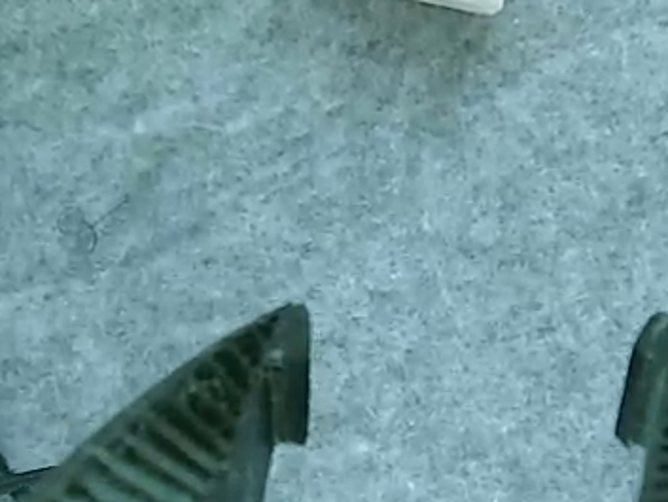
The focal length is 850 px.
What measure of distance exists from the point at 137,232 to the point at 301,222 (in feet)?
0.143

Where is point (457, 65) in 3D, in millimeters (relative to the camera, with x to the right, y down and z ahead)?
(30, -46, 207)

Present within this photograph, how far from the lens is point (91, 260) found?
0.228 meters

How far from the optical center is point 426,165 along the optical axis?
0.211 meters

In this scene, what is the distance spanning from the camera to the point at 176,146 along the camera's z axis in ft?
0.723

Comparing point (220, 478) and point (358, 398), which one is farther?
point (358, 398)

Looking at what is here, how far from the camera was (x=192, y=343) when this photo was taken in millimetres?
226

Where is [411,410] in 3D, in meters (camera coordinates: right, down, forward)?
(0.020, 0.040, 0.220)

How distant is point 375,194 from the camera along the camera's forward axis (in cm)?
21.4

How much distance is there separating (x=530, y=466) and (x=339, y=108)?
0.333 ft

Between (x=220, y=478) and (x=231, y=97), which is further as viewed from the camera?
(x=231, y=97)

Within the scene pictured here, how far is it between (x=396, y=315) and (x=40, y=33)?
0.386 ft

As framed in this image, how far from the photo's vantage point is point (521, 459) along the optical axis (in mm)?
217

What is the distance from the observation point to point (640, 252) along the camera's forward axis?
20.6 cm

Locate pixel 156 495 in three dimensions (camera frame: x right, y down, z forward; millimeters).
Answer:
(-19, 26, 94)

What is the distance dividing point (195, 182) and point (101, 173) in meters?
0.025

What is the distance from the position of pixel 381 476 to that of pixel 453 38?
0.112 metres

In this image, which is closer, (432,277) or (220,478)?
(220,478)

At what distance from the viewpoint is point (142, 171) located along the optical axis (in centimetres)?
22.3

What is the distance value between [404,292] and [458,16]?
2.77 inches

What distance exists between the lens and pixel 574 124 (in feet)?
0.670
